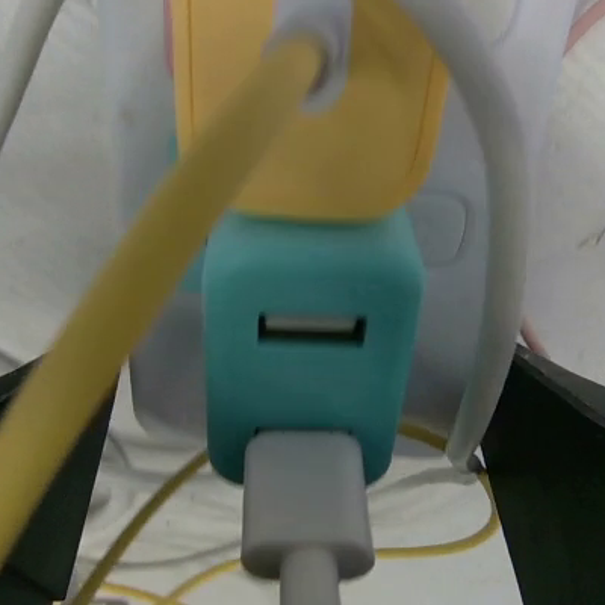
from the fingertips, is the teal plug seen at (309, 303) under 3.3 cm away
No
